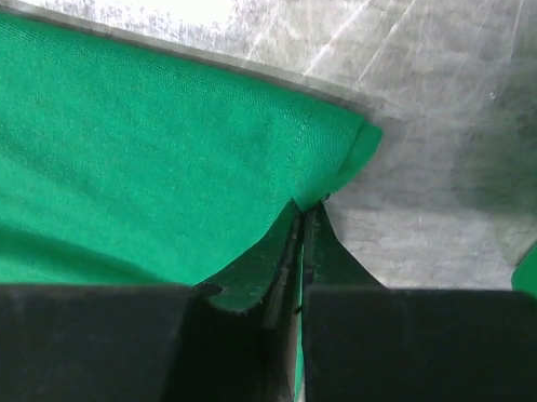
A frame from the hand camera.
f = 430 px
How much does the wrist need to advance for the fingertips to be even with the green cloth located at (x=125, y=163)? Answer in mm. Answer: 15 mm
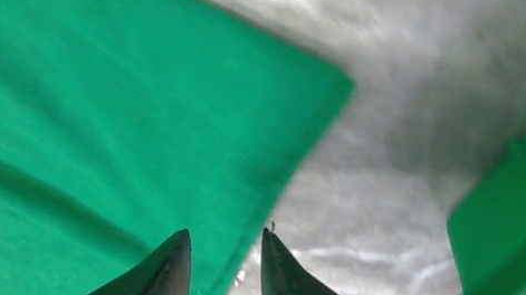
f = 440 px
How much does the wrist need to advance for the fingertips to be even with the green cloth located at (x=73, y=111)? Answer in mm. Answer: 50 mm
